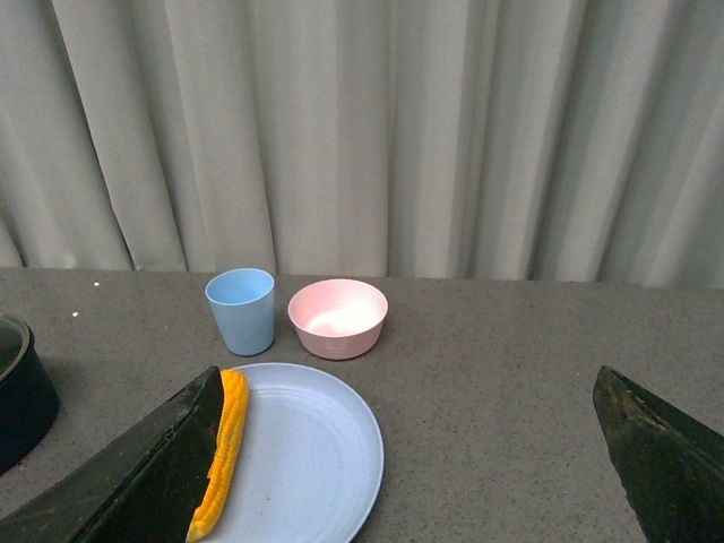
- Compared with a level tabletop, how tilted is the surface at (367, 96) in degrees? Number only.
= 89
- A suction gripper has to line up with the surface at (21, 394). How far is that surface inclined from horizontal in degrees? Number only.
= 84
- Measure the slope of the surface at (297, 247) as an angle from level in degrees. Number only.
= 87
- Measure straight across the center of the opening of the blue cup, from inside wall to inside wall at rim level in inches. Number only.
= 2.8
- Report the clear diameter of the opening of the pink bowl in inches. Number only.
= 4.4
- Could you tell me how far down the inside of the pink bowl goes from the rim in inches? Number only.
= 1.7
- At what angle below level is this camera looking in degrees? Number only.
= 30
